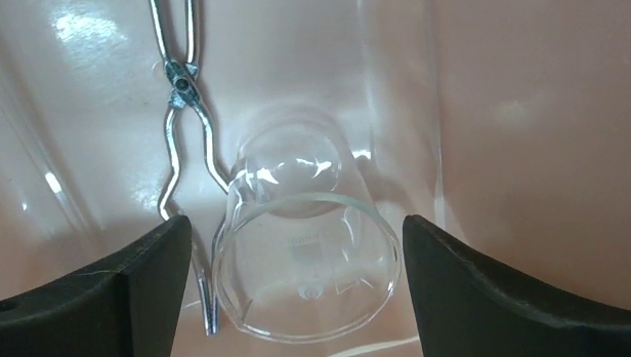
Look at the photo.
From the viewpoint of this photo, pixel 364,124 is 18.5cm away.
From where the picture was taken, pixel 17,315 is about 6.6cm away.
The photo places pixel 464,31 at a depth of 17.5cm.
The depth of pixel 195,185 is 19.1cm.
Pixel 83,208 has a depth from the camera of 18.9cm.
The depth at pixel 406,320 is 20.3cm.
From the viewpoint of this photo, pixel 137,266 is 9.9cm away.
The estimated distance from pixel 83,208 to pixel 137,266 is 10.9cm.
